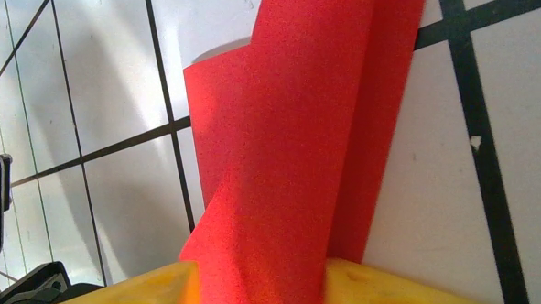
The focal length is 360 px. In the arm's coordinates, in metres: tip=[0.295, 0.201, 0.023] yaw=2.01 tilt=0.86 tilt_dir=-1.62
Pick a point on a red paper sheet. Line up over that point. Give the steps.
Red paper sheet: at (296, 151)
Spot straight below the gripper: (269, 273)
Gap right in the image: about 0.009 m
Gap up in the image: about 0.033 m
Image right, in the arm's axes = (cos(yaw), sin(yaw)) = (cos(2.01), sin(2.01)) = (-0.425, 0.905)
Image up, in the arm's axes = (-sin(yaw), cos(yaw)) = (-0.905, -0.425)
Move = gap right * image right + gap up * image up = 0.009 * (-0.425, 0.905) + 0.033 * (-0.905, -0.425) = (-0.034, -0.006) m
New position = tip + move = (0.295, 0.201) + (-0.034, -0.006) = (0.261, 0.195) m
Distance to move = sqrt((-0.034)^2 + (-0.006)^2) = 0.035 m
Lined up already (within 0.02 m)? 0.035 >= 0.02, so no
